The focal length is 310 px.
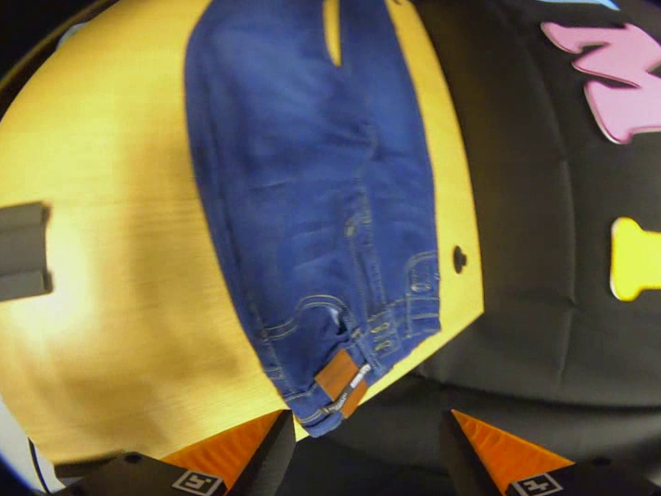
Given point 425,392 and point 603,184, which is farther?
point 425,392

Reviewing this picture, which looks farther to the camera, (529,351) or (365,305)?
(529,351)

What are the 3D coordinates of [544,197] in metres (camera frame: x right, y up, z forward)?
(0.372, 0.116, 0.419)

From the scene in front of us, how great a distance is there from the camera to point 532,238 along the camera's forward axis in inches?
17.75

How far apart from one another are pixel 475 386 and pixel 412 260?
19.76 inches

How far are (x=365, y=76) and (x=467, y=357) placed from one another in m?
0.667

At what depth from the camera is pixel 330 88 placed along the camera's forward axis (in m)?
0.249

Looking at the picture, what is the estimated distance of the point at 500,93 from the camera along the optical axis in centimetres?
43.6

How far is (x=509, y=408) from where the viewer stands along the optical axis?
0.469 m

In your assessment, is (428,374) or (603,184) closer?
(603,184)

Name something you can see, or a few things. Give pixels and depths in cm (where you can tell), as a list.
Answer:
- black cloth wall (607, 329): 33.6 cm
- jeans (311, 162)
- grey bracket (3, 253)

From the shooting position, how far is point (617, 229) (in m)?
0.312

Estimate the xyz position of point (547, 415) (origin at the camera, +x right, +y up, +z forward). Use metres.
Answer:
(0.444, -0.387, 0.394)

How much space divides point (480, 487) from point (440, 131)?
1.710 ft

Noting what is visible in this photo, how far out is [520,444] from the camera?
0.069 metres

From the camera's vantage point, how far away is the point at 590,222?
1.166 feet

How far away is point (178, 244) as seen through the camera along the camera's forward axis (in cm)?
16.4

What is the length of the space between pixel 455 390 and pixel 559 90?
30.95 inches
